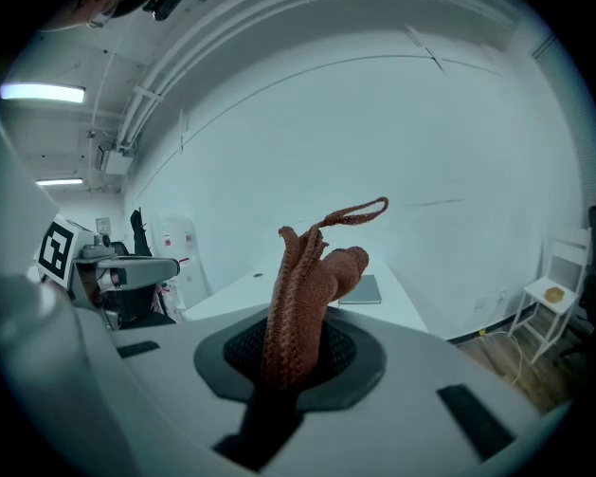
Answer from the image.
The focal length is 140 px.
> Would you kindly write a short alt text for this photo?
A knitted item with a loop stands up in front of a wide-angle camera.
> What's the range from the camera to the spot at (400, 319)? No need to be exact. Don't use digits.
Three hundred forty-one millimetres.
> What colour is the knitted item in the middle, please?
Reddish brown
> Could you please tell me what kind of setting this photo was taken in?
An indoor workspace
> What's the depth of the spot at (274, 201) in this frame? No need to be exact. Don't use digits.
Nine hundred four millimetres.
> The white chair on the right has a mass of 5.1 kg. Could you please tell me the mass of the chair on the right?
The chair on the right has a mass of 5.1 kg.
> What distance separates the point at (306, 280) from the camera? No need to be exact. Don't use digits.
Seventy-eight millimetres.
